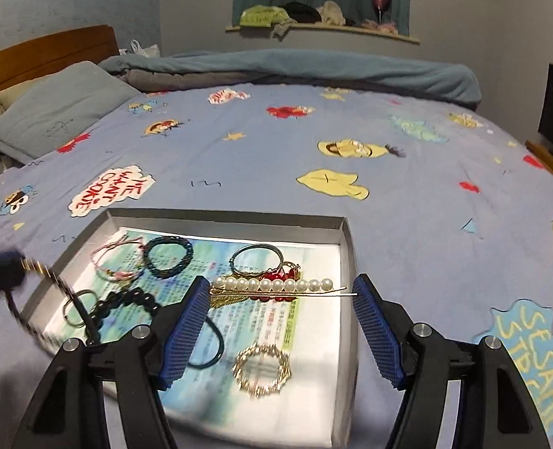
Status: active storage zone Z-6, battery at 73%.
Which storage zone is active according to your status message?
The active storage zone is Z-6.
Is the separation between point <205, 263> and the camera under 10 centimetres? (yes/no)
no
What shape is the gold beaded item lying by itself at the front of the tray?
It is shaped like a ring.
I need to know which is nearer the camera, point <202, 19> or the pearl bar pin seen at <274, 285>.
the pearl bar pin seen at <274, 285>
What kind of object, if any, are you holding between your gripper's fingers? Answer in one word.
Hairpin
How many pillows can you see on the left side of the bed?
At least one
